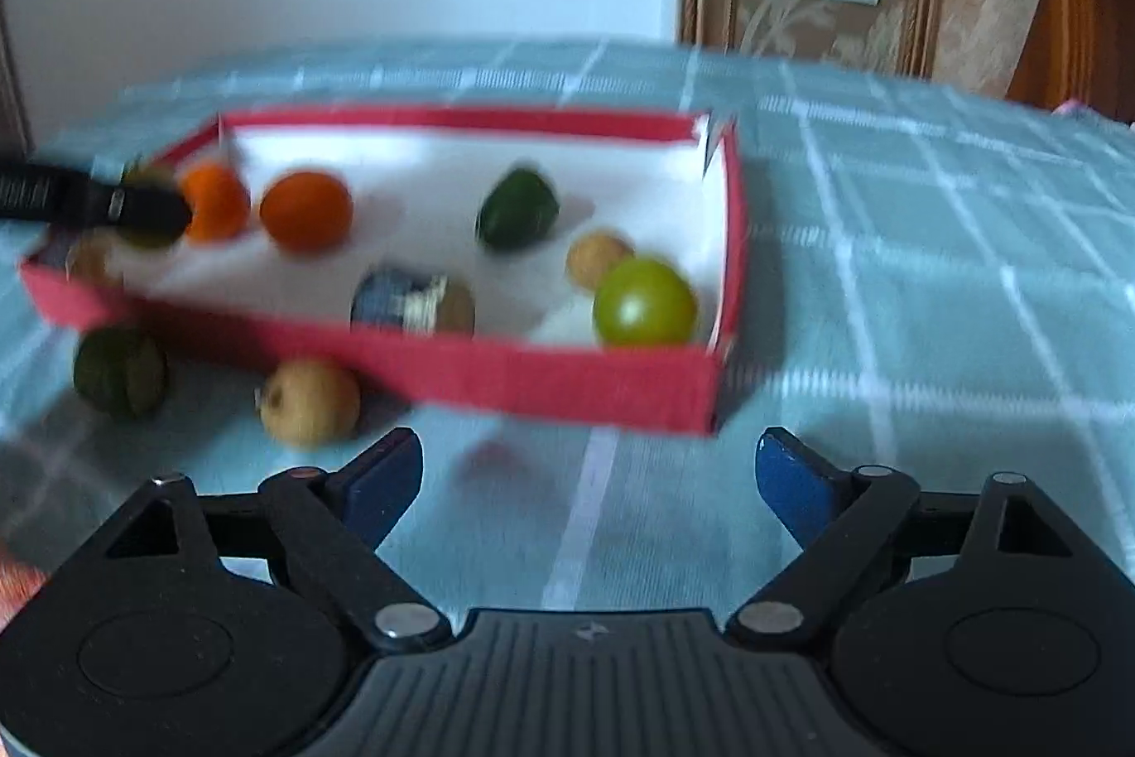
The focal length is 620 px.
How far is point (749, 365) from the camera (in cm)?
20.5
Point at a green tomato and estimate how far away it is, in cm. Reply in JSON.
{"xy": [644, 303], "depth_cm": 18.8}
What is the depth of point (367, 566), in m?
0.065
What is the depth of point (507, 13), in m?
0.831
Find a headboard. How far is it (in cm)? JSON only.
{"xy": [1085, 53], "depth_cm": 71.3}
